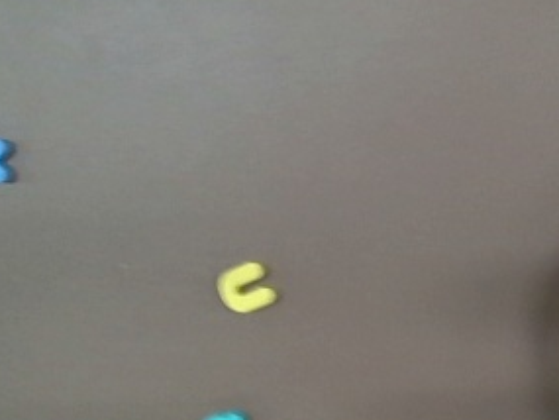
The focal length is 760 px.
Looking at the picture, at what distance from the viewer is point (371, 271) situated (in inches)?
15.61

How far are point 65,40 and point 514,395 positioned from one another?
297 millimetres

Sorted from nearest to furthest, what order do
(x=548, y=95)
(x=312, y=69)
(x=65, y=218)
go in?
(x=548, y=95)
(x=312, y=69)
(x=65, y=218)

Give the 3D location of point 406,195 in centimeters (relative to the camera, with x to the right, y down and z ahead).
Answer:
(6.6, -0.8, 38.9)

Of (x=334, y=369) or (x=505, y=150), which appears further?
(x=334, y=369)

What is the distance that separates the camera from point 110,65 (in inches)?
16.36

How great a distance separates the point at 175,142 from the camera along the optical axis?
0.412m

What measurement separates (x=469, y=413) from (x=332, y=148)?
159 mm

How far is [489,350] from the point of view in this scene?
1.268 feet

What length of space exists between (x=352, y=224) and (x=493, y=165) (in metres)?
0.079

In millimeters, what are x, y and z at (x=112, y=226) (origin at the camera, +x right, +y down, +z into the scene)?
(-85, 10, 423)

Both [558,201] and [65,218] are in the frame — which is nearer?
[558,201]

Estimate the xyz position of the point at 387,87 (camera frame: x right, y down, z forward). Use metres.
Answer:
(0.055, -0.062, 0.386)

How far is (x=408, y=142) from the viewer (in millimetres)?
386

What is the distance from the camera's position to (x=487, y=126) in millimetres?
377

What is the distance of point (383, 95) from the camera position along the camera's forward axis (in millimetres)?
387

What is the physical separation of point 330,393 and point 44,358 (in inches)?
6.21

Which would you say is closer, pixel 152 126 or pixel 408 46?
pixel 408 46

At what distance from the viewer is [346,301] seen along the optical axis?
1.315 feet

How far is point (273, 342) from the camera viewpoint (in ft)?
1.349

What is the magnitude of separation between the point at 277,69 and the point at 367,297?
4.94 inches

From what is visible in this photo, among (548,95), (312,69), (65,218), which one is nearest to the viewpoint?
(548,95)

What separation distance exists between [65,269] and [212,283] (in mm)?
80
